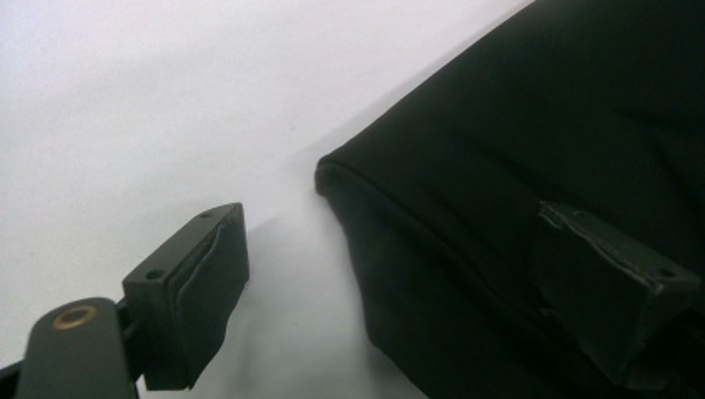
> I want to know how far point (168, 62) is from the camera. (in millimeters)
125
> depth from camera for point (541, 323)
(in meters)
0.089
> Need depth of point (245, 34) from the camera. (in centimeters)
13.2
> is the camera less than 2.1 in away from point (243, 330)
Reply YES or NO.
NO
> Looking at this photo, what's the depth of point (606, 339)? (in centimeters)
7.1
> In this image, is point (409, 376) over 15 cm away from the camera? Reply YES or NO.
NO
